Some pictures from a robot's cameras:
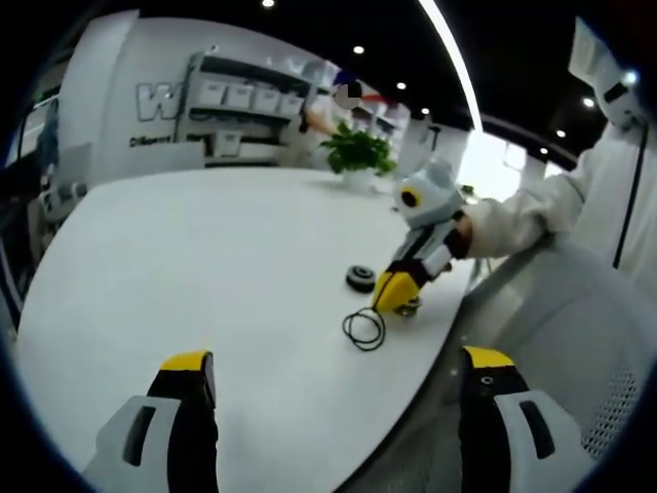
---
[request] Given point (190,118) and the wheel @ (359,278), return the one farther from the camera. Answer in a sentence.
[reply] Of the two, point (190,118) and the wheel @ (359,278), the farther is point (190,118).
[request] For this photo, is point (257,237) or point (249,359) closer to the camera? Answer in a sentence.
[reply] Point (257,237) and point (249,359) differ in depth, and the closer of them is point (249,359).
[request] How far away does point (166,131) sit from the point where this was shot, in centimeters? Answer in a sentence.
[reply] From where the picture was taken, point (166,131) is about 158.9 centimetres away.
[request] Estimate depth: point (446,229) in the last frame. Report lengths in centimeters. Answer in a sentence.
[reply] The depth of point (446,229) in the last frame is 22.2 centimetres.
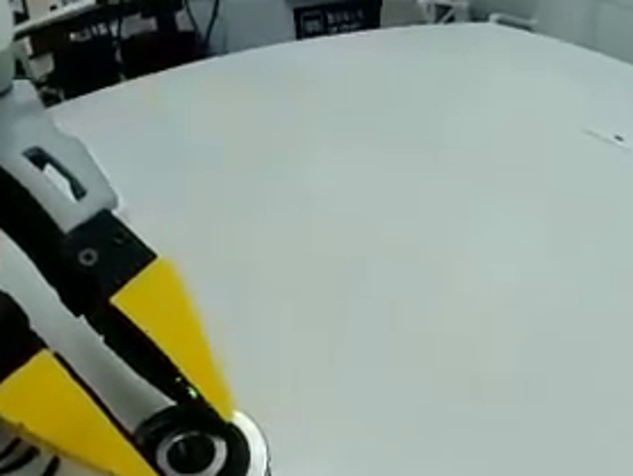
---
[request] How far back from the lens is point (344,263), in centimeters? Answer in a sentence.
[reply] The z-distance from the camera to point (344,263) is 22.0 centimetres.
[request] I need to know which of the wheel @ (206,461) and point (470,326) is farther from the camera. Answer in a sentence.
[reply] Of the wheel @ (206,461) and point (470,326), the one farther from the camera is point (470,326).
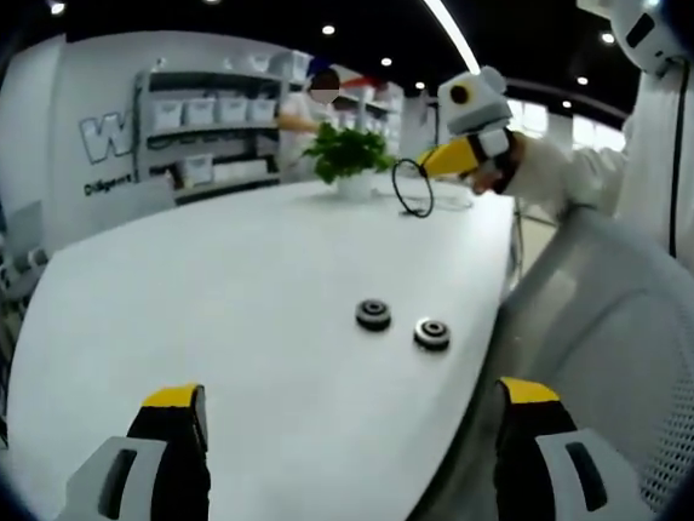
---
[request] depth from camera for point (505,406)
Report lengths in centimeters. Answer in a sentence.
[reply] Looking through the camera, point (505,406) is about 7.4 centimetres away.
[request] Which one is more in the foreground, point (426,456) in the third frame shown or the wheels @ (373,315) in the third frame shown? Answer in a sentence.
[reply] Looking at point (426,456) in the third frame shown and the wheels @ (373,315) in the third frame shown, the camera sits closer to point (426,456) in the third frame shown.
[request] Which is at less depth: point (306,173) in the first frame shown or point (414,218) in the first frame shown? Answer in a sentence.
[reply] Of point (306,173) in the first frame shown and point (414,218) in the first frame shown, nearest the camera position is point (414,218) in the first frame shown.
